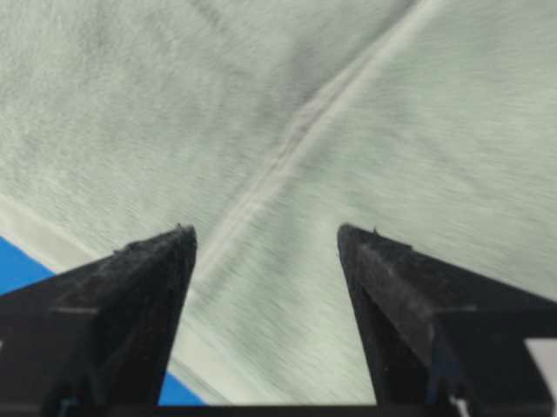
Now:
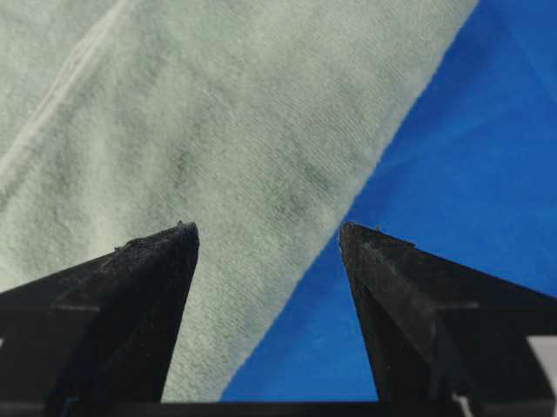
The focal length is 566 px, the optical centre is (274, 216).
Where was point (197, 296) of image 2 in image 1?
hidden
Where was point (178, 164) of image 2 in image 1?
hidden
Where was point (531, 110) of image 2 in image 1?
out of view
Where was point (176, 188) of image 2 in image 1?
hidden
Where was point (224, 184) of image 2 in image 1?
hidden
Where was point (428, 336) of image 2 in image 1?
on the gripper
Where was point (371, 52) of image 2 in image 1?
out of view
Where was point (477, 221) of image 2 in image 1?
out of view
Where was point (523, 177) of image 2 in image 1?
out of view
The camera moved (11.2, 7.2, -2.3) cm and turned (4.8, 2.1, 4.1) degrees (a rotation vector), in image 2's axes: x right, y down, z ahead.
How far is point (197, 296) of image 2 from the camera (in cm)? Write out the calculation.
Match in image 1: hidden, so can't triangulate
Estimated depth ≈ 30.8 cm
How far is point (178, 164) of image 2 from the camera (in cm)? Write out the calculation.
Match in image 1: hidden, so can't triangulate
Estimated depth ≈ 33.3 cm
